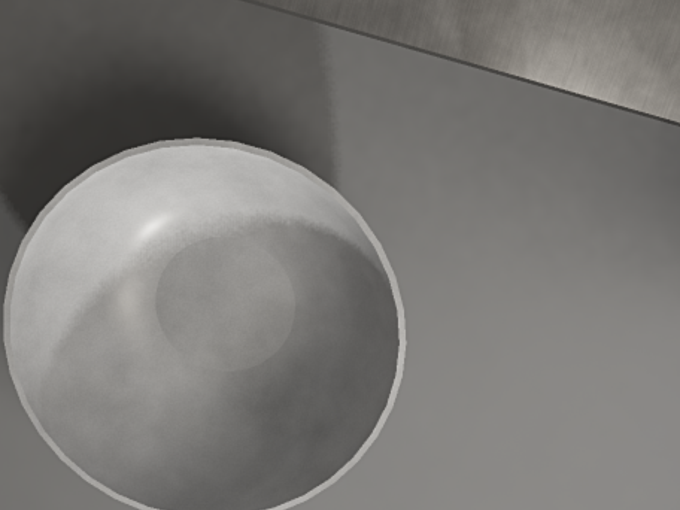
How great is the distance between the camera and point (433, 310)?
422 millimetres

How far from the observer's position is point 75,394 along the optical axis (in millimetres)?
393

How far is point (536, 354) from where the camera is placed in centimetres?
42.6

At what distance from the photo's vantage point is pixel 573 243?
0.413 m

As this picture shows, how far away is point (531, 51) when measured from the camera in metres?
1.250

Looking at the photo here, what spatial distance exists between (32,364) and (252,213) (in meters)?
0.129

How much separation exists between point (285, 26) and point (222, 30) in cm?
3.1

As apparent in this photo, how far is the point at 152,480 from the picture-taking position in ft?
1.283

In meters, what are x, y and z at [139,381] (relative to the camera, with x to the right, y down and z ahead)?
(-0.106, 0.067, 0.417)

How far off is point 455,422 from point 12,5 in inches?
12.41

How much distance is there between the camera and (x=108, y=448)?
392mm

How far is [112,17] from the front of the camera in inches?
15.45

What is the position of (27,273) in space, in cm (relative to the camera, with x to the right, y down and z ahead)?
(-14.3, 0.9, 36.2)
